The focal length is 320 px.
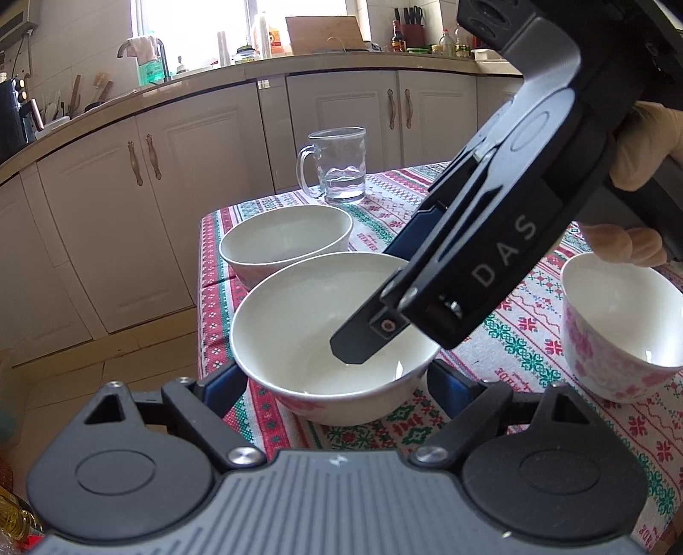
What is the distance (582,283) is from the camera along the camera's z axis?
18.0 centimetres

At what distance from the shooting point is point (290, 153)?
921 mm

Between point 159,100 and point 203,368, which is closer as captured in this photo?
point 203,368

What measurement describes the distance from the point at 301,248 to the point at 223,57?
4.023 feet

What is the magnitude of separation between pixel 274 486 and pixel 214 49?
5.044 ft

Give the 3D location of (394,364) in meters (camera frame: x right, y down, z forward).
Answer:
(0.031, 0.042, 0.169)

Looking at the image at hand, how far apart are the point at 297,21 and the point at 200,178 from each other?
90.2cm

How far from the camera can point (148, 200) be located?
2.673 ft

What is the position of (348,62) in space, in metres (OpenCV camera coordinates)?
(0.031, -0.679, 0.788)

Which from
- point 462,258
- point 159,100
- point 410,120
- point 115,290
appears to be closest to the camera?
point 462,258

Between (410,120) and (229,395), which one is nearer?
(229,395)

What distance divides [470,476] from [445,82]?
1.25 metres

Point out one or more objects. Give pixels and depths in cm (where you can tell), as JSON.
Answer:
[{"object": "glass mug", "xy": [337, 171]}, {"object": "patterned tablecloth", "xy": [534, 342], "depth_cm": 18.7}, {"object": "white bowl", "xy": [299, 325], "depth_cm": 18.9}]

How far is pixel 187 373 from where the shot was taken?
94.2 centimetres

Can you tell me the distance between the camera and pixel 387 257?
0.19m

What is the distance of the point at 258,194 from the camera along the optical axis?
0.95 meters

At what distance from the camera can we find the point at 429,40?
3.743 ft

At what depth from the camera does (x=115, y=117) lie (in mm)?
627
